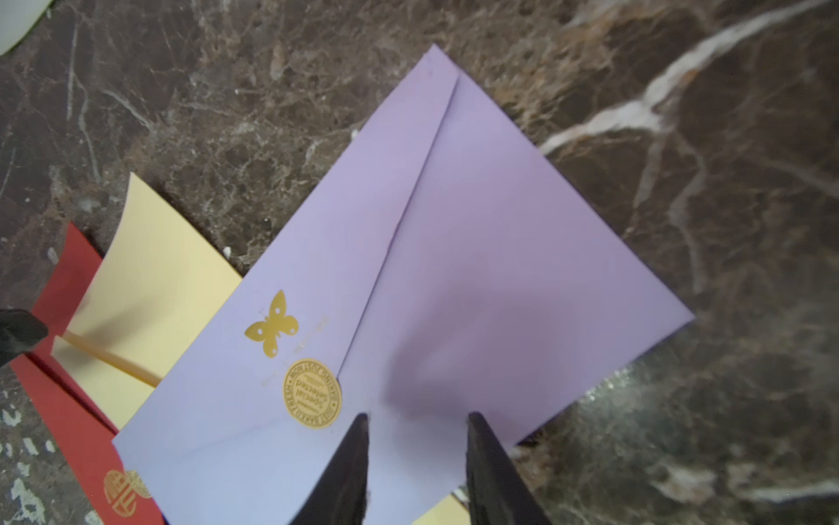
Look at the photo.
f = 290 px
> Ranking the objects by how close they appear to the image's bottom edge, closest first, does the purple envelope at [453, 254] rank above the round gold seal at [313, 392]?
no
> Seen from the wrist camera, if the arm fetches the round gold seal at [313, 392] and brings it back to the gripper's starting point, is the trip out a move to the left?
yes
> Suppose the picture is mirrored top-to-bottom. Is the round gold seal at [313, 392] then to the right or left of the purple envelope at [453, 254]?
left
